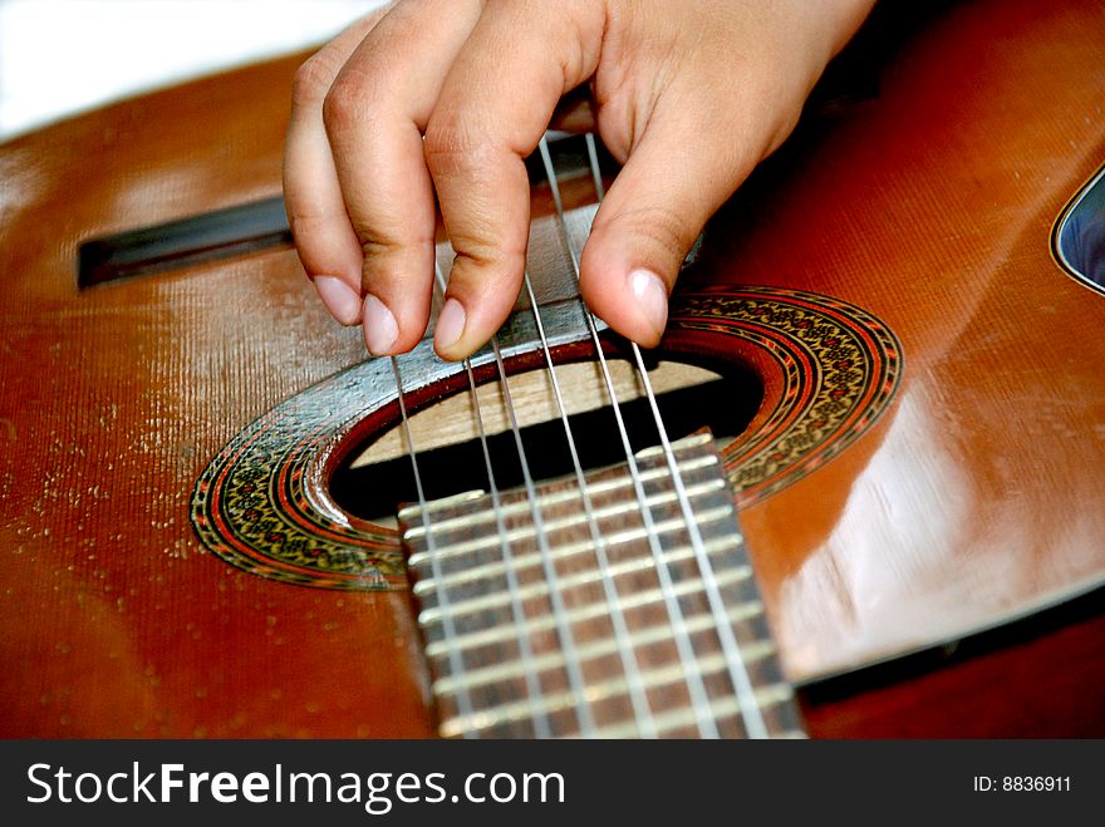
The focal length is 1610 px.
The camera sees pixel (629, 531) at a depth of 0.263 meters.
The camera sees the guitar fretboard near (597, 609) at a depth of 0.248 meters.
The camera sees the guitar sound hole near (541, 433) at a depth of 0.345 meters.
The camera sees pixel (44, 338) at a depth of 0.363 meters.
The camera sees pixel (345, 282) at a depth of 0.344 meters.
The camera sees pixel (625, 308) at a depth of 0.300 meters.
